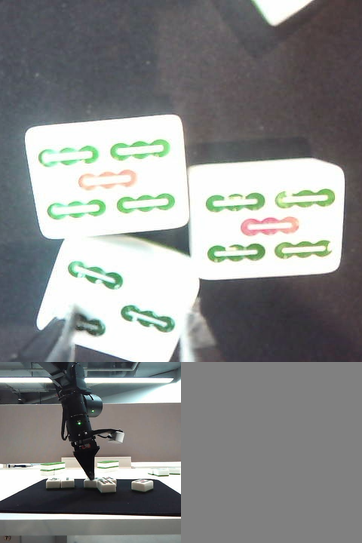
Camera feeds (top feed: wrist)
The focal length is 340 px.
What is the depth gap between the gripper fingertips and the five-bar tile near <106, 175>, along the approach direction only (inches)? Around 0.9 in forward.
